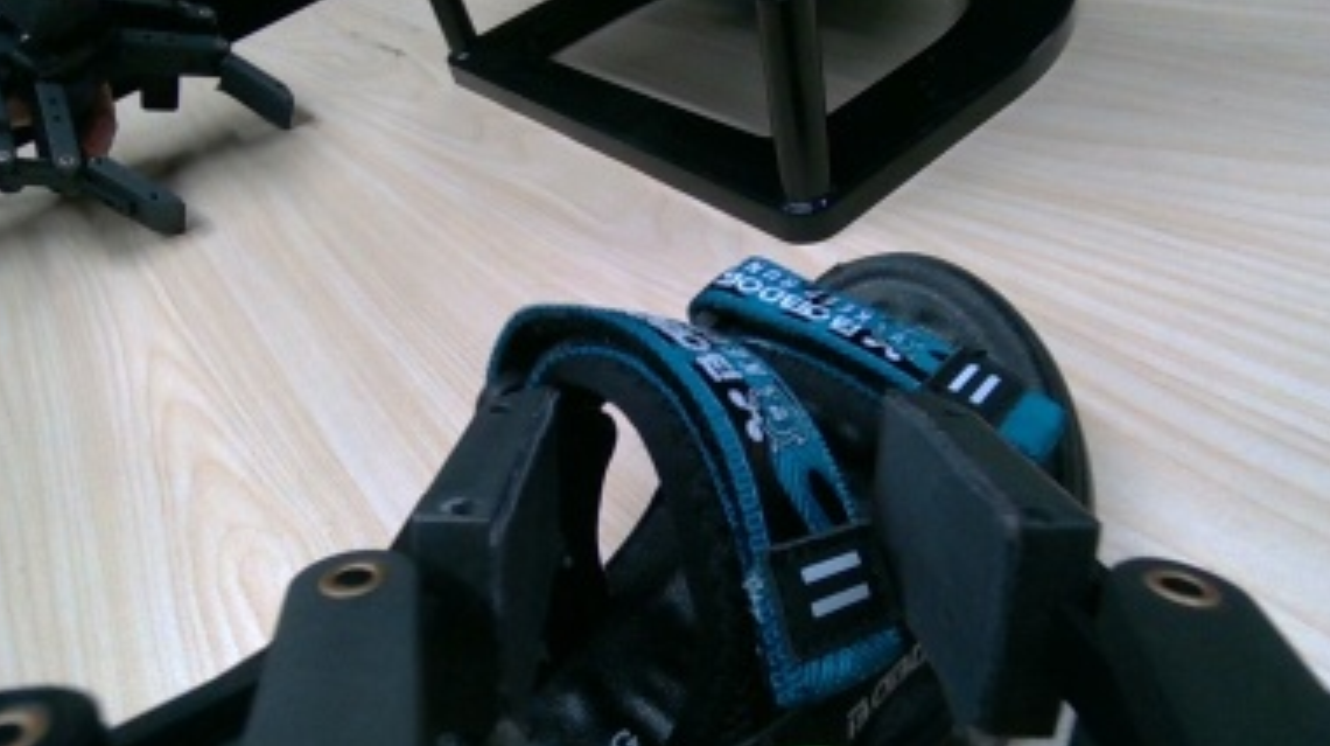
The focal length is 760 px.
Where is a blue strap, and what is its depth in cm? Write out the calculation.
Location: (817, 583)
Edges: (571, 309), (889, 663)
Span in the image = sqrt((889 - 571)^2 + (663 - 309)^2) = 476 px
True span: about 6.1 cm
Distance = focal length * true span / span in the image = 760 * 6.1 / 476 = 9.7 cm
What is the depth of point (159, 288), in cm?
34.1
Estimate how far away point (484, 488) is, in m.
0.07
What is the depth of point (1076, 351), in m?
0.19
